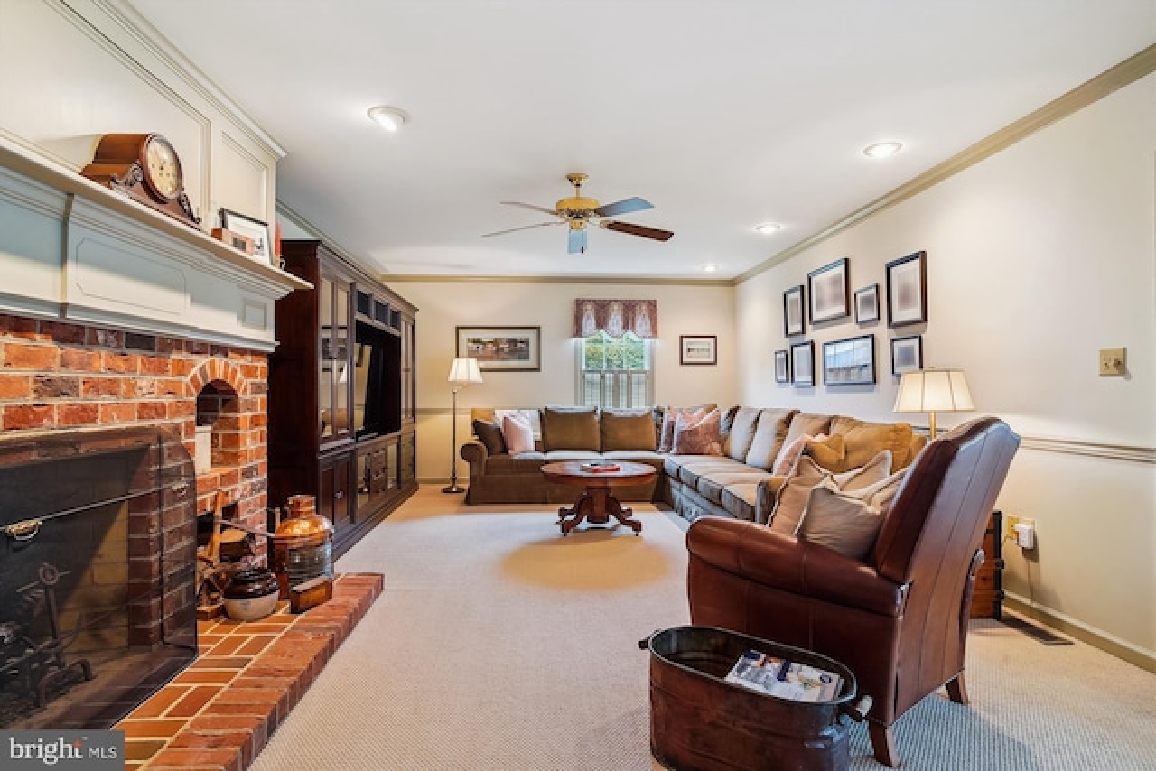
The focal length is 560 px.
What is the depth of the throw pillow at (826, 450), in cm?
349.2
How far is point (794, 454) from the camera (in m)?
3.879
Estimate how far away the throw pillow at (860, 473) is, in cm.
208.4
